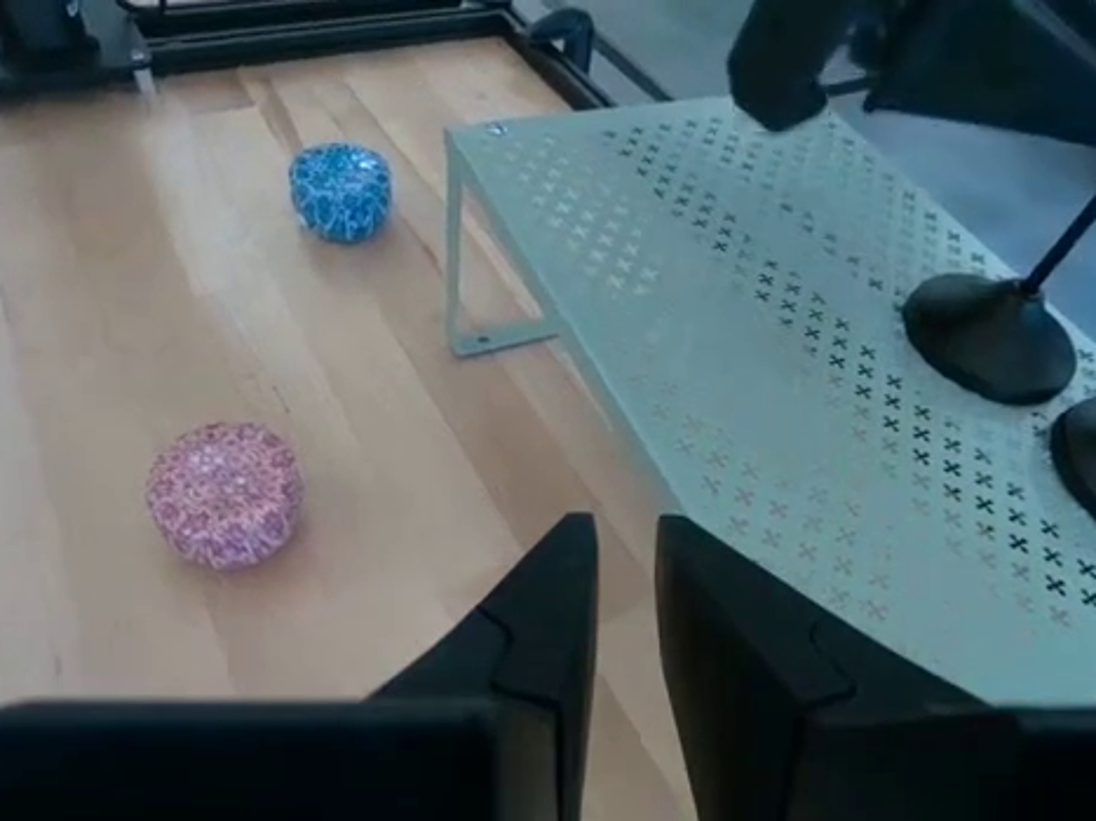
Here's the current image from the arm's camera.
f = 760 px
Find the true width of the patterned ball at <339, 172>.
2.4 inches
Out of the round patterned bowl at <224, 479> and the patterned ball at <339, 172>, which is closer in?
the round patterned bowl
